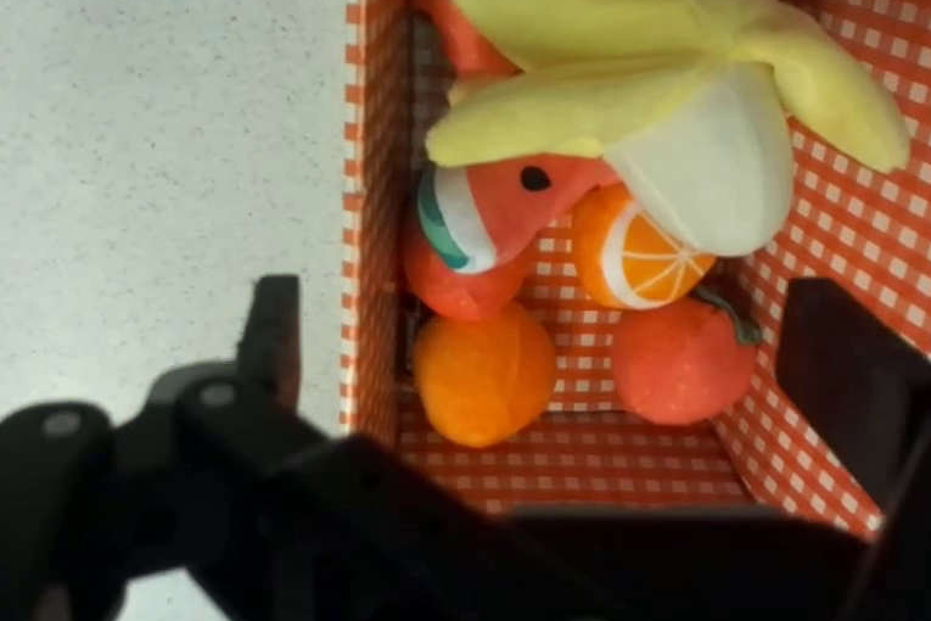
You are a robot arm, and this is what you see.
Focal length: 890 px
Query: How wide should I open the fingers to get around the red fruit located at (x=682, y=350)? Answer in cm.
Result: around 5.1 centimeters
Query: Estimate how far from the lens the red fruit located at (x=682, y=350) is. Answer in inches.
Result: around 12.6 inches
